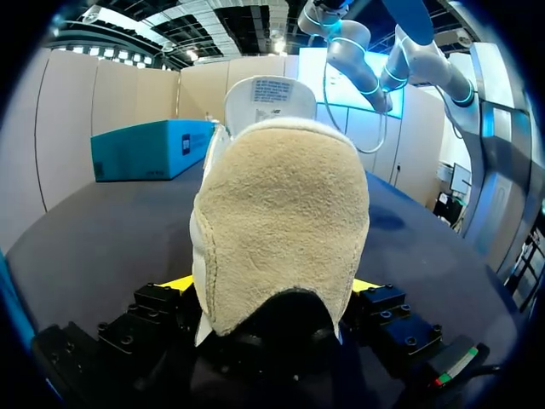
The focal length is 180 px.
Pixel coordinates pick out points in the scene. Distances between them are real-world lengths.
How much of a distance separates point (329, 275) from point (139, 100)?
267.4 centimetres

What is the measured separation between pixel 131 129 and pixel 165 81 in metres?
2.561

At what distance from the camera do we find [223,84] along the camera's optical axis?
77.99 inches

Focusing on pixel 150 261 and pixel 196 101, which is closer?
pixel 150 261

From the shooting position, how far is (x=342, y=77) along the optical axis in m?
1.247

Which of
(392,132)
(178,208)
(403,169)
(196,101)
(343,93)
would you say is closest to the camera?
(178,208)

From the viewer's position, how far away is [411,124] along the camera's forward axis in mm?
1671

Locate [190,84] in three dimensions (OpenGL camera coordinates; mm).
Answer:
(-1197, 1846, -2018)

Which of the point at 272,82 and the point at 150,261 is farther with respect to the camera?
the point at 150,261

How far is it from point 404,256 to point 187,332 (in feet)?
0.785

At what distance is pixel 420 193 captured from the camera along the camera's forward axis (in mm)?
2027

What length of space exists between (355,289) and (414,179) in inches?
110.49

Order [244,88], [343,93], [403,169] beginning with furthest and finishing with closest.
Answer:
[403,169], [343,93], [244,88]

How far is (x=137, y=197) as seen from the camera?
10.79 inches

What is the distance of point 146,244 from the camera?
0.544 ft

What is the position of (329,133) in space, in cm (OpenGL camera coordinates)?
(1.8, 2.3, -5.1)

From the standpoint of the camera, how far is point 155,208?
243 millimetres

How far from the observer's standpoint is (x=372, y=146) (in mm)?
1923

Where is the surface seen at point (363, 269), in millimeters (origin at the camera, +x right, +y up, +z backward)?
(95, -63, -161)

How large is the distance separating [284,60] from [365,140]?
1.438m

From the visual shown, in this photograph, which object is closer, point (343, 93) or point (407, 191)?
point (343, 93)

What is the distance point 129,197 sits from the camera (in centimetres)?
27.2

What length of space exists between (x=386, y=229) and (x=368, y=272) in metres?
0.117
